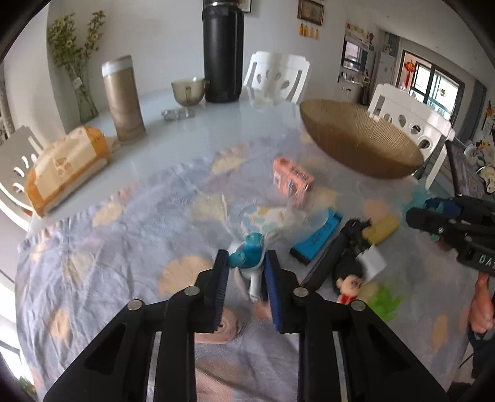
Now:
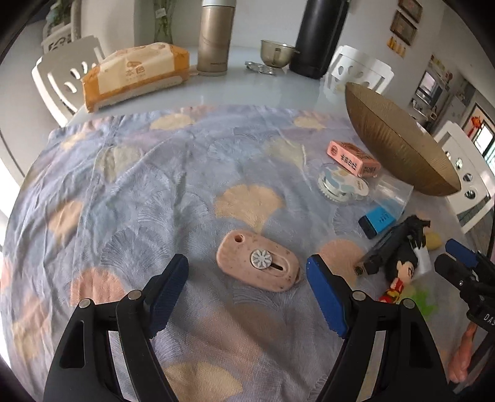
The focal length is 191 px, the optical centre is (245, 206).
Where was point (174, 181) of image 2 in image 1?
[123, 275]
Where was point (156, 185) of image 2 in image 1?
[112, 283]
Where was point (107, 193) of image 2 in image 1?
[81, 299]
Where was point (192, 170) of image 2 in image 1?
[133, 260]
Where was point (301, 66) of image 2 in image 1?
[217, 94]
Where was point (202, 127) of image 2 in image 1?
[131, 213]
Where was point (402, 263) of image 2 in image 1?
[343, 279]
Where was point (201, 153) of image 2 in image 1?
[136, 241]
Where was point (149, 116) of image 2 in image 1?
[89, 212]
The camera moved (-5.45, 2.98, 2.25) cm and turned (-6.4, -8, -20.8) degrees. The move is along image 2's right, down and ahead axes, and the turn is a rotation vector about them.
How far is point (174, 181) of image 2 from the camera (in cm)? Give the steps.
Same point in image 1: (123, 275)
Lens distortion: too large to triangulate
Estimated depth ≈ 15.7 cm
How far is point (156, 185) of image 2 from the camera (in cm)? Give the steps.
Same point in image 1: (112, 283)
Lens distortion: too large to triangulate
Estimated depth ≈ 15.2 cm
